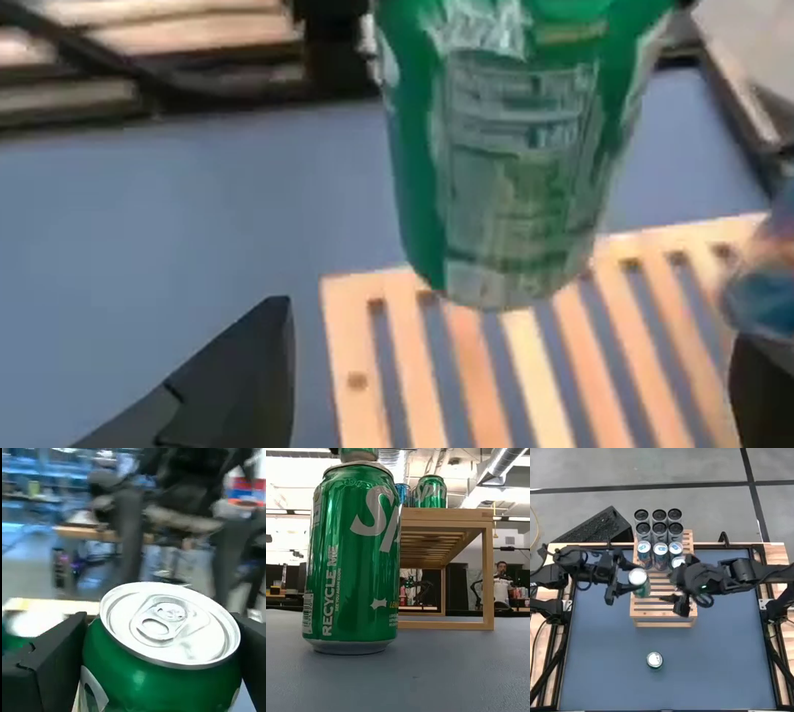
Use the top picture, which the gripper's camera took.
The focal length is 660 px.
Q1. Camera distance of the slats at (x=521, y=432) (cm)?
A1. 28.7 centimeters.

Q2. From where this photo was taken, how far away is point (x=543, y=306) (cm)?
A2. 32.1 centimeters.

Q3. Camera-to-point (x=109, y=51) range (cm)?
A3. 57.0 centimeters.

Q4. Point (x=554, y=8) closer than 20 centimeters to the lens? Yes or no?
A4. Yes.

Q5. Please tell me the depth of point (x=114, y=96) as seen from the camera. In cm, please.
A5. 59.1 centimeters.

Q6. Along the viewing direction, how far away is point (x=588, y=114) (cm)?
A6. 14.5 centimeters.

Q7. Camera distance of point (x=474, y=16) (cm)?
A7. 13.1 centimeters.

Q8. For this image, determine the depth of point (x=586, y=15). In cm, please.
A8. 12.6 centimeters.

